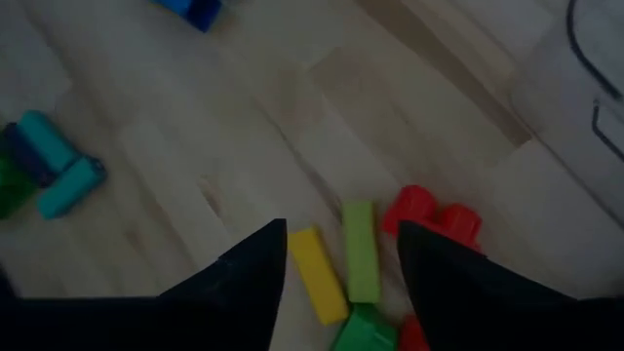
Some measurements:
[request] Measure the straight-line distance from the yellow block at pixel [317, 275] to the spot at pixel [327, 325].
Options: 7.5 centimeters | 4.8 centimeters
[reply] 4.8 centimeters
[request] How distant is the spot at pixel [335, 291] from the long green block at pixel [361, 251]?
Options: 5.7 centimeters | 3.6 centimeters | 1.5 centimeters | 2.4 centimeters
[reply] 3.6 centimeters
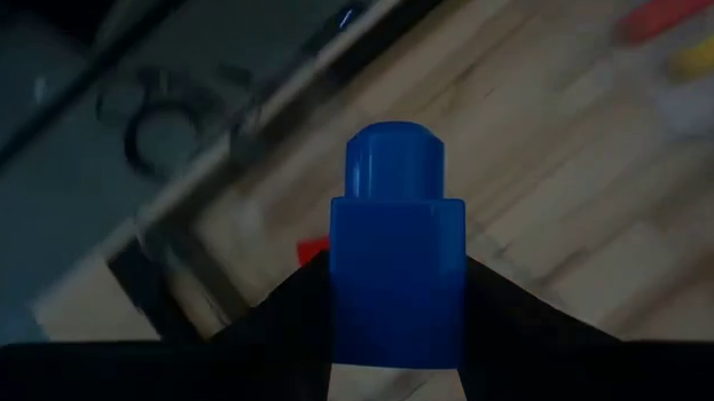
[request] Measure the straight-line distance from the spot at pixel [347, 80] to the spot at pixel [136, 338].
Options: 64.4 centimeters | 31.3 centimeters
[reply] 31.3 centimeters
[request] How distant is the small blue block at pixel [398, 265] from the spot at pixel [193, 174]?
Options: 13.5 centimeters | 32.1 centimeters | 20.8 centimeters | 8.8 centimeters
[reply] 32.1 centimeters
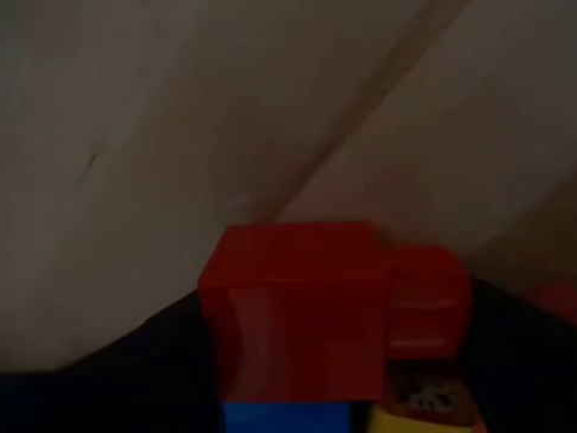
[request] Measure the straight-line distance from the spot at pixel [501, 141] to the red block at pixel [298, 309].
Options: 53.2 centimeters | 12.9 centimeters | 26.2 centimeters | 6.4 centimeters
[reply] 6.4 centimeters
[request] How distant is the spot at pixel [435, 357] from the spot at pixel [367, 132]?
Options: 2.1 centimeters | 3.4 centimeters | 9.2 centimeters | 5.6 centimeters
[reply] 5.6 centimeters
